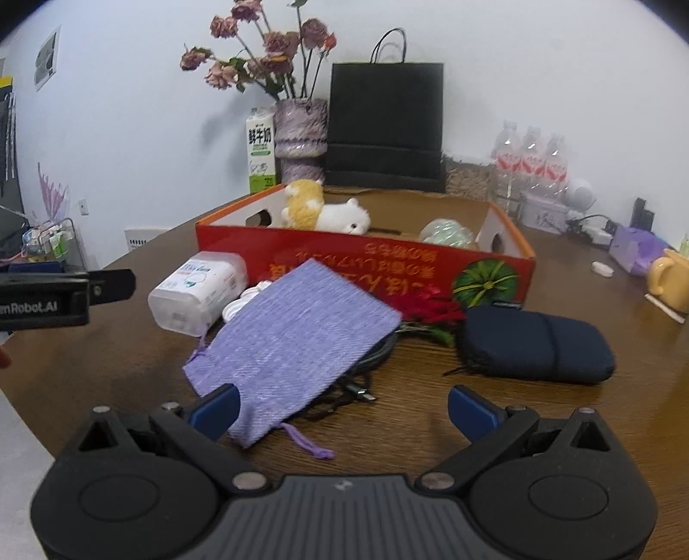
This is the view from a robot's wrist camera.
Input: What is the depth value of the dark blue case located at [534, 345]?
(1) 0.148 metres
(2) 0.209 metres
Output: 2
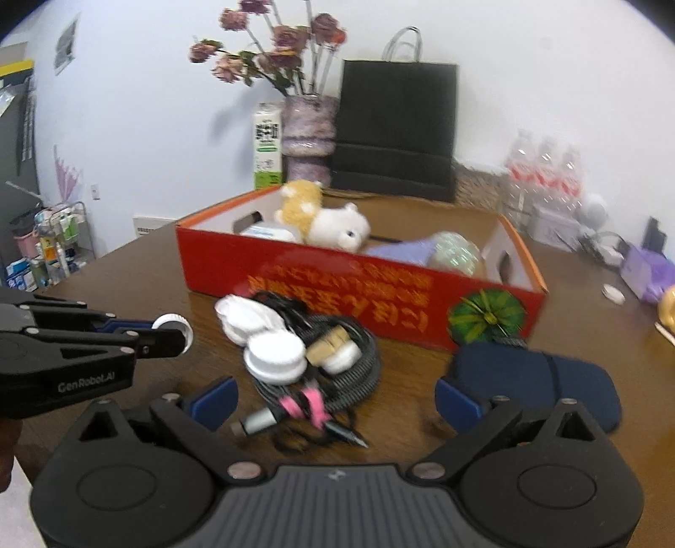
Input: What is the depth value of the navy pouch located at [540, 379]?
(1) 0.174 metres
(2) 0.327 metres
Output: 1
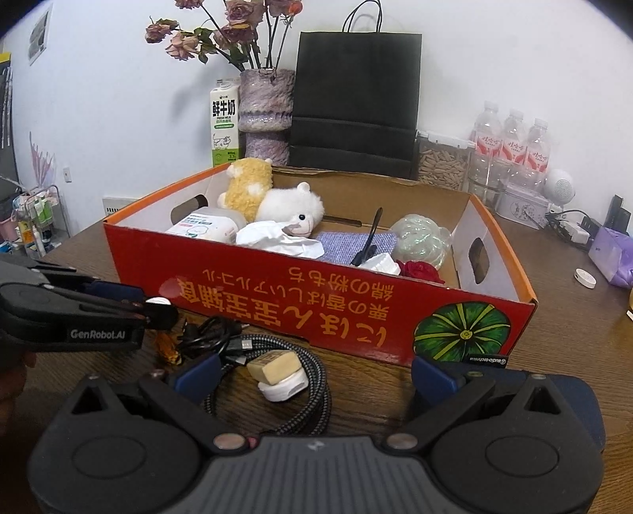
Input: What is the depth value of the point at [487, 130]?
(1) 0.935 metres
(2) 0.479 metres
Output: 2
